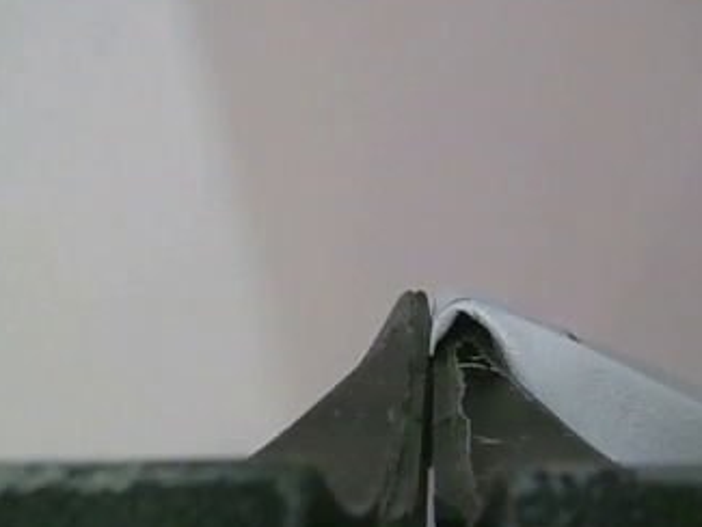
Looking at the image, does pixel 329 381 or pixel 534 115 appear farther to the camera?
pixel 534 115

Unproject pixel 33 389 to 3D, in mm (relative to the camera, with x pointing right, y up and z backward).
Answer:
(-162, -64, -456)

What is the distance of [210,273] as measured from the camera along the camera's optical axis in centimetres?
47.8

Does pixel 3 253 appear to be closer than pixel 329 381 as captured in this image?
Yes

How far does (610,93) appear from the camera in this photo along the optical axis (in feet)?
1.780

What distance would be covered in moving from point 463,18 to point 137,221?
235 millimetres

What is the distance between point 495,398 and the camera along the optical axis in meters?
0.096

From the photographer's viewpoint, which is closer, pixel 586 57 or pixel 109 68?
pixel 109 68

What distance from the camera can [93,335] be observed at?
463 millimetres

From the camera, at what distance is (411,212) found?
1.663 ft

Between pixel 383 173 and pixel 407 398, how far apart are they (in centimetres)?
41.3

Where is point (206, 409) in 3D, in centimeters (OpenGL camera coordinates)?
(-7.7, -7.8, -47.3)

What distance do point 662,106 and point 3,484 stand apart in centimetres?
57.3

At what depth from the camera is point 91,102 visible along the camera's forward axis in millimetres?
472

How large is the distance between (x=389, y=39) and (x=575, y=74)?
128 millimetres

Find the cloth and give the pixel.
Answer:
[633, 407]

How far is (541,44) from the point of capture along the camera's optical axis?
1.754 ft

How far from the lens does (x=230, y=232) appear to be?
1.582 feet
